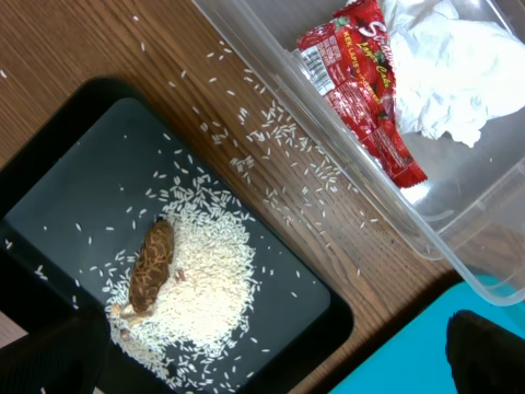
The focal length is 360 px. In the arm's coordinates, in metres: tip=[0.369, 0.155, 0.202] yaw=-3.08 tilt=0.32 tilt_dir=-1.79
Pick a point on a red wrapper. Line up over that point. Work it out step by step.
Red wrapper: at (346, 49)
Spot straight below the gripper: (257, 202)
Error right in the image ≈ 0.060 m
Error up in the image ≈ 0.114 m
Image right, in the arm's axes = (cos(yaw), sin(yaw)) = (cos(-3.08), sin(-3.08)) = (-0.998, -0.062)
Image up, in the arm's axes = (-sin(yaw), cos(yaw)) = (0.062, -0.998)
Move = error right * image right + error up * image up = 0.060 * (-0.998, -0.062) + 0.114 * (0.062, -0.998) = (-0.053, -0.117) m
Goal = tip + move = (0.369, 0.155) + (-0.053, -0.117) = (0.316, 0.038) m
Distance to move = sqrt((-0.053)^2 + (-0.117)^2) = 0.128 m
Lined up to begin with (within 0.02 m)? 0.128 >= 0.02, so no
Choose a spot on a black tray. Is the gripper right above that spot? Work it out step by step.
Black tray: at (105, 160)
Spot straight below the gripper: (257, 202)
Error right in the image ≈ -0.120 m
Error up in the image ≈ 0.033 m
Image right, in the arm's axes = (cos(yaw), sin(yaw)) = (cos(-3.08), sin(-3.08)) = (-0.998, -0.062)
Image up, in the arm's axes = (-sin(yaw), cos(yaw)) = (0.062, -0.998)
Move = error right * image right + error up * image up = -0.120 * (-0.998, -0.062) + 0.033 * (0.062, -0.998) = (0.122, -0.025) m
Goal = tip + move = (0.369, 0.155) + (0.122, -0.025) = (0.491, 0.130) m
Distance to move = sqrt(0.122^2 + (-0.025)^2) = 0.125 m
Lined up (within 0.02 m)? 0.125 >= 0.02, so no
